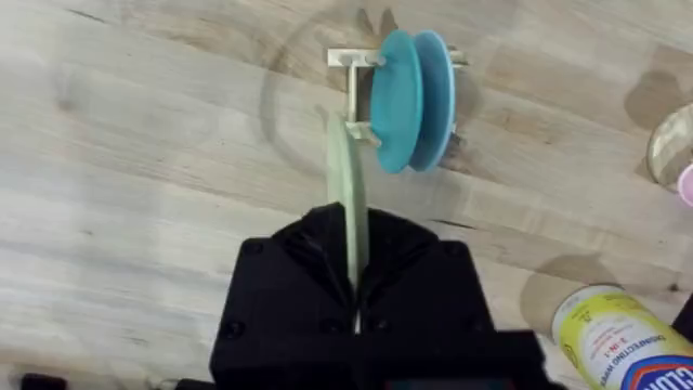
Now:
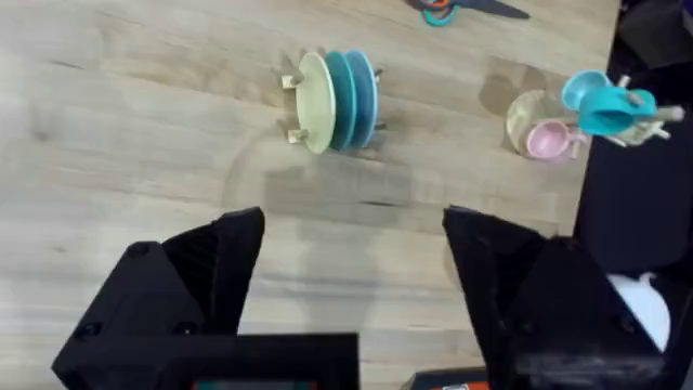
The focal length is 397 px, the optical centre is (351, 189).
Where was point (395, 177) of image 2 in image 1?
[483, 194]
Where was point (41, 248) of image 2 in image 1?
[69, 228]
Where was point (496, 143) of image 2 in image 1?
[630, 166]
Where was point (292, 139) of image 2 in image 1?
[358, 134]
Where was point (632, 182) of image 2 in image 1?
out of view
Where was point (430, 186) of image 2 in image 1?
[525, 211]
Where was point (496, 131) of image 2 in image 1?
[635, 150]
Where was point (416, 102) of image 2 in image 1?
[533, 101]
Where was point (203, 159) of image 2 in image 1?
[248, 149]
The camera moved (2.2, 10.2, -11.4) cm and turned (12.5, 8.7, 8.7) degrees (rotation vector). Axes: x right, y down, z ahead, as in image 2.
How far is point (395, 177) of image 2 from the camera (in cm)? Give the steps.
In image 1: (483, 194)
Lens distortion: small
Corrected for the turn = (483, 194) rotated by (-12.5, -8.7, -8.7) degrees = (427, 265)
Parallax in y = 265 - 177 = 88 px
Pixels from centre = 265 - 189 = 76 px
Depth = (focal length * move down - pixels from centre * move ahead) / parallax = (397 * 10.2 - 76 * (-11.4)) / 88 = (4049.4 - (-866.4)) / 88 = 4915.8 / 88 = 55.9 cm
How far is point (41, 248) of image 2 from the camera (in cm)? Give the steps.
In image 1: (69, 228)
Lens distortion: small
Corrected for the turn = (69, 228) rotated by (-12.5, -8.7, -8.7) degrees = (-38, 388)
Parallax in y = 388 - 248 = 140 px
Pixels from centre = 388 - 189 = 199 px
Depth = (focal length * move down - pixels from centre * move ahead) / parallax = (397 * 10.2 - 199 * (-11.4)) / 140 = (4049.4 - (-2268.6)) / 140 = 6318 / 140 = 45.1 cm
